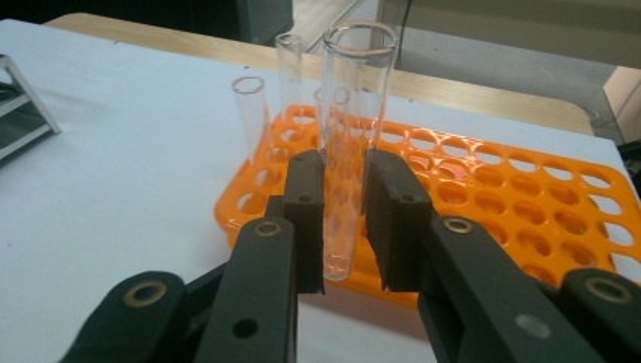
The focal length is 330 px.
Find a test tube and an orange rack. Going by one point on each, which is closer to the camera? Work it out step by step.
Test tube: at (248, 86), depth ≈ 15.6 cm
Orange rack: at (552, 203), depth ≈ 19.6 cm
Depths: 15.6 < 19.6
Closer: test tube
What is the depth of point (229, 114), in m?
0.336
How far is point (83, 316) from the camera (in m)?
0.193
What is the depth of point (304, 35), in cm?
209.0
